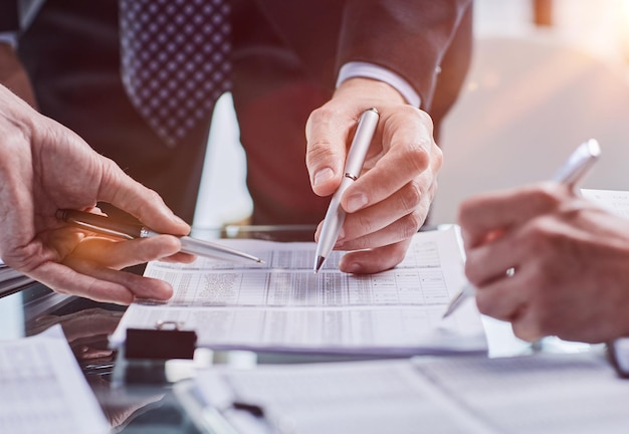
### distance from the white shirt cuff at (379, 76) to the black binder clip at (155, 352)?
About 31.1 cm apart.

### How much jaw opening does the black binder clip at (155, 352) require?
Something like 4.7 cm.

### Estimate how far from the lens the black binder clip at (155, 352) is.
About 57.7 cm.

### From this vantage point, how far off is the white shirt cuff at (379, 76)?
I'd say 77.8 cm.

